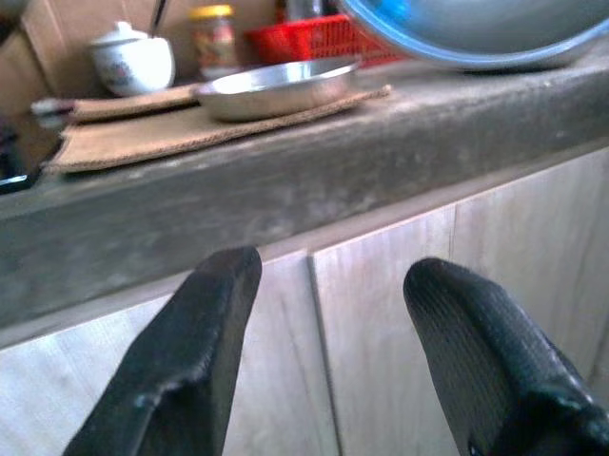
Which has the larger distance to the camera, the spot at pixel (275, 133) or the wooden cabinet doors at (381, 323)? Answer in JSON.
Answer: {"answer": "wooden cabinet doors at (381, 323)"}
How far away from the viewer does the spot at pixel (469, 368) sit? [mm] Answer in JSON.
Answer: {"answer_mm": 69}
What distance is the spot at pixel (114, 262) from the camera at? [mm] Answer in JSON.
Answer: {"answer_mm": 266}
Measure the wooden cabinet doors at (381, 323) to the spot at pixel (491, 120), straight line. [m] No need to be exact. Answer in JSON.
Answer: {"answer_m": 0.22}
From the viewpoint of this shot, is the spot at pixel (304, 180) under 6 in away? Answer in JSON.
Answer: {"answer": false}
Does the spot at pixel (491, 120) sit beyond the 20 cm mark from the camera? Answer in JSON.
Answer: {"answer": true}
